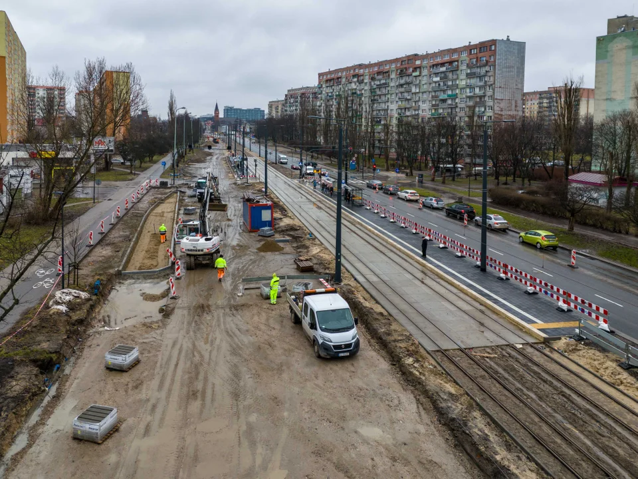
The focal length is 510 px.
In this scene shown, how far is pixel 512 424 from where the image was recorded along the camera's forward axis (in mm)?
11211

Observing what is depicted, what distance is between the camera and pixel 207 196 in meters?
40.7

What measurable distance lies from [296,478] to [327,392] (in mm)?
3542

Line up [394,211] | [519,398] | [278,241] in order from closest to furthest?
[519,398] → [278,241] → [394,211]

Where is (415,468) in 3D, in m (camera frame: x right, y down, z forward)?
(1.84, 4.39, 9.70)

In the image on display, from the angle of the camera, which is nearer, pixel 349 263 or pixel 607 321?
pixel 607 321

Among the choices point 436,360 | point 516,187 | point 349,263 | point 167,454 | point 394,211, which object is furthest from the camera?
point 516,187

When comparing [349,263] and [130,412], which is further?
[349,263]

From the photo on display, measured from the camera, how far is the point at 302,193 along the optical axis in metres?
56.0

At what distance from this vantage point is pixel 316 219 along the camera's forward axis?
40062 millimetres

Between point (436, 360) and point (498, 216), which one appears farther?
point (498, 216)

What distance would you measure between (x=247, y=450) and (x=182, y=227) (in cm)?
2175

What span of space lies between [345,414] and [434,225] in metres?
27.3

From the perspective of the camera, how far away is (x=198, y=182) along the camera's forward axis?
53.8 m

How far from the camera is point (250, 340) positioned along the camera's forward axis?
1620 cm

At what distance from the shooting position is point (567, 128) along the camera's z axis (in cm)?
4650

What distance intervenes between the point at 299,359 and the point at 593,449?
7.68 m

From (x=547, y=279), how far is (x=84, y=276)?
21335mm

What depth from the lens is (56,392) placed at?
12.9 metres

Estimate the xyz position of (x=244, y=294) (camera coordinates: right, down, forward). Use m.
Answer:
(-3.10, 2.29, 21.16)

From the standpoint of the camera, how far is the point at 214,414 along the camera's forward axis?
11.6 meters

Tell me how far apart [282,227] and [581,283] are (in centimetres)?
2022

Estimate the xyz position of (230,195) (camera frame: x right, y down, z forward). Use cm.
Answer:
(-924, -457, 5309)
